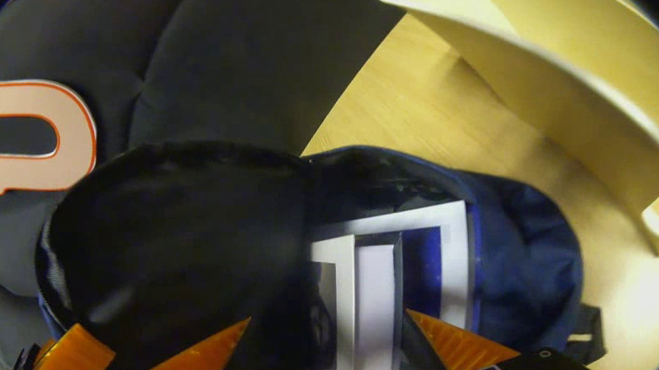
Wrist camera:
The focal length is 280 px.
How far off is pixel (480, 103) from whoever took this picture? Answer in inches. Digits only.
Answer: 10.0
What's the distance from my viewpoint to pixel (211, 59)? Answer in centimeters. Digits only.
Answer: 32.1
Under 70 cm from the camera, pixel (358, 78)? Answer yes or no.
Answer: Yes.
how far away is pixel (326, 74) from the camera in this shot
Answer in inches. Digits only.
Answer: 17.1
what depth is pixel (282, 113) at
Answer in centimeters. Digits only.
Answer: 44.7
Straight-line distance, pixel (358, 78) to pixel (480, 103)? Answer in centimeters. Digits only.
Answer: 25.1
